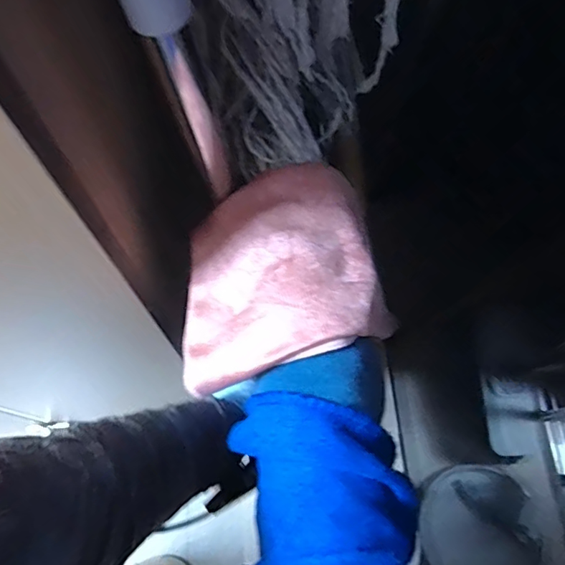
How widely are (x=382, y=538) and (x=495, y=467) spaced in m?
0.988

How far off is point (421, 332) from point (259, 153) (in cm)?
85.1

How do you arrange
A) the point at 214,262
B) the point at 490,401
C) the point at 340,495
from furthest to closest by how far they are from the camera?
the point at 490,401 > the point at 214,262 > the point at 340,495

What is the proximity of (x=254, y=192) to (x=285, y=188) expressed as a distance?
0.017 meters

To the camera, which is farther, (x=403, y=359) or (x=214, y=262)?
(x=403, y=359)

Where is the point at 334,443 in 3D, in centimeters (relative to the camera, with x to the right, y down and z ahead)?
(2.3, 7.2, 22.4)

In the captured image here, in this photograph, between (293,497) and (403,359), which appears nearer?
(293,497)

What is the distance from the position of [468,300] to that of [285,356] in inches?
33.34

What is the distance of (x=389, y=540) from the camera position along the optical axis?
0.218 m

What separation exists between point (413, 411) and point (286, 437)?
928mm

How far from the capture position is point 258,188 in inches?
10.75

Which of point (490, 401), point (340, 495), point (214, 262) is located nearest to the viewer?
point (340, 495)

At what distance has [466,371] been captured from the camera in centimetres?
103.6

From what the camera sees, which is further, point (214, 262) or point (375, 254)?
point (375, 254)

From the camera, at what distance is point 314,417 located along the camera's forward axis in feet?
0.749

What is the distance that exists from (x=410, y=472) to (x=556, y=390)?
1.146 ft

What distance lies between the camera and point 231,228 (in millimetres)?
279

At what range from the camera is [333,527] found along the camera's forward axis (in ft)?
0.708

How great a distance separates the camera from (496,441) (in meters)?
0.990

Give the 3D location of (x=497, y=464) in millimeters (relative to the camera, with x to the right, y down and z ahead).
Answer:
(459, 389, 1066)

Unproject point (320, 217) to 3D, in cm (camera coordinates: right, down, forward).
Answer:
(2.0, -3.5, 26.9)

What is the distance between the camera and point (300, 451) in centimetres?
22.8

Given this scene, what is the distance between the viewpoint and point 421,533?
1049mm
